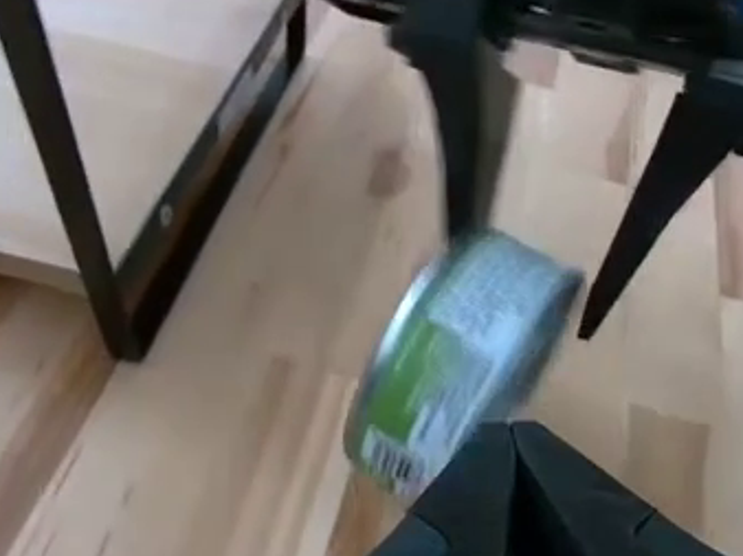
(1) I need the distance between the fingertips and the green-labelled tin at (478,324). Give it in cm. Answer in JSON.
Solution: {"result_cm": 6.8}
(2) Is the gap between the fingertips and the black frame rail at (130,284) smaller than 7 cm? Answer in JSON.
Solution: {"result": false}
